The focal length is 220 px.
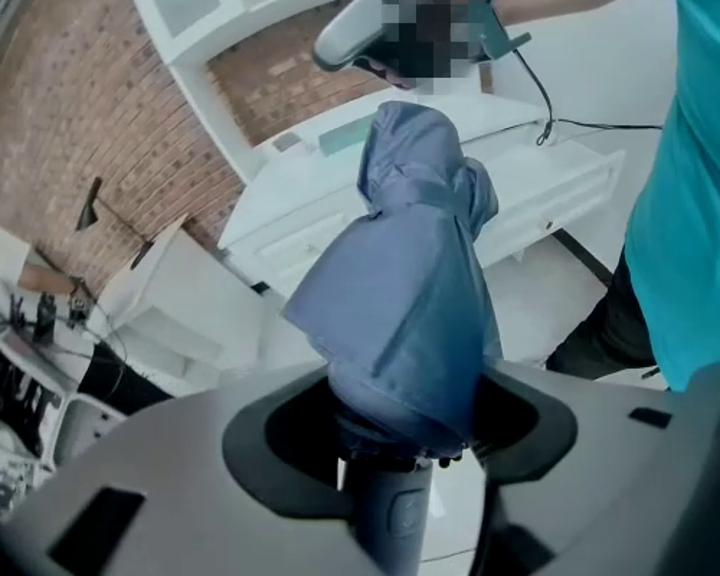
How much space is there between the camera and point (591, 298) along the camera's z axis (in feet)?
2.29

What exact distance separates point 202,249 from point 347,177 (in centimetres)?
108.8

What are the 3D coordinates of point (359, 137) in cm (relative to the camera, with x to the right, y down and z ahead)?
(-1.6, -45.1, 56.4)

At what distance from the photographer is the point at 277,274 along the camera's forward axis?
2.160ft

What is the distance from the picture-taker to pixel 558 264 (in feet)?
2.77

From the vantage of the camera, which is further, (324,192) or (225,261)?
(225,261)

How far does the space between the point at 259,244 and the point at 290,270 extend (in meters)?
0.12

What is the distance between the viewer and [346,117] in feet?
2.47

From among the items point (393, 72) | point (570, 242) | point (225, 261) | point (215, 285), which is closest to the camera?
point (393, 72)

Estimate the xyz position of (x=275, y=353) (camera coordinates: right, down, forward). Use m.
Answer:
(-0.499, 0.392, 1.285)

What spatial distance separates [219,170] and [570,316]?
1.83 meters

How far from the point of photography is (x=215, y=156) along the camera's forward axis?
870 mm

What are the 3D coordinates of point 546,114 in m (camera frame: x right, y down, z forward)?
(0.529, -0.494, 0.359)

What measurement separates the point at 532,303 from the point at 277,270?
1067mm

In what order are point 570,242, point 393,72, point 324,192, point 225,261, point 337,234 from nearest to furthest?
point 393,72 < point 324,192 < point 337,234 < point 570,242 < point 225,261

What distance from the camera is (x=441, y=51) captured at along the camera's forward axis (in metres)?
0.12

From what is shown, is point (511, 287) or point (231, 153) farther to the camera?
point (511, 287)

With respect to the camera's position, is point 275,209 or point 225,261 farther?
point 225,261

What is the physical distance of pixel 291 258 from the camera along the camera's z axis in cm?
62.1

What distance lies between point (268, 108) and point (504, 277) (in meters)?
1.39

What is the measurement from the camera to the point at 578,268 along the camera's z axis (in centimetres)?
78.2

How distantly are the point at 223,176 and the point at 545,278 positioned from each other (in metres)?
1.71

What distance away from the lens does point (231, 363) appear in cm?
129.0
